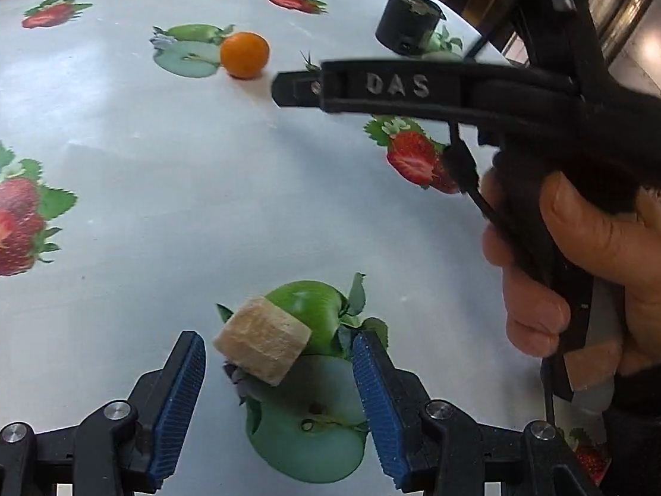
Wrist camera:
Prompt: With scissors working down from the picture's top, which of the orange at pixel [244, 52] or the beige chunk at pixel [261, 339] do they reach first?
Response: the orange

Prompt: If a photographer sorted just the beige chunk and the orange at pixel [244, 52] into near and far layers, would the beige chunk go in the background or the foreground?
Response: the foreground

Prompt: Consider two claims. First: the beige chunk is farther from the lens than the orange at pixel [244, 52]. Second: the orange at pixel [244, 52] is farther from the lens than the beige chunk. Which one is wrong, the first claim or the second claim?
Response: the first claim

